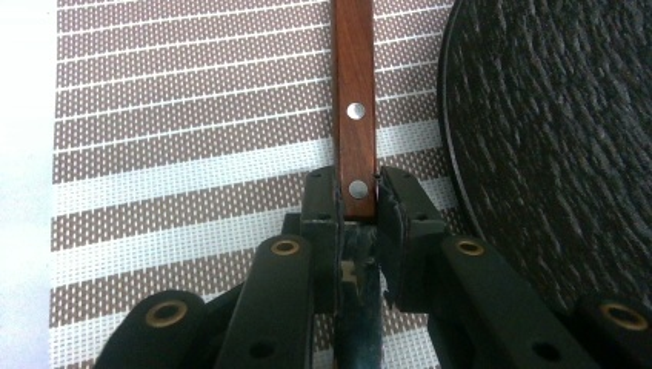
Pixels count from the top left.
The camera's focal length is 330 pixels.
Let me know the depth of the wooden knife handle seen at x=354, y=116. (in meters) Approx. 0.097 meters
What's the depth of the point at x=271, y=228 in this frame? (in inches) Approx. 4.3 inches
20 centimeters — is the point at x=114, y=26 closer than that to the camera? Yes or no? Yes
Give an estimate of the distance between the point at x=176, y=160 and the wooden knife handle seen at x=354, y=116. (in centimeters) Approx. 6.5 centimeters
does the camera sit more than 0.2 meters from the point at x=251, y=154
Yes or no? No
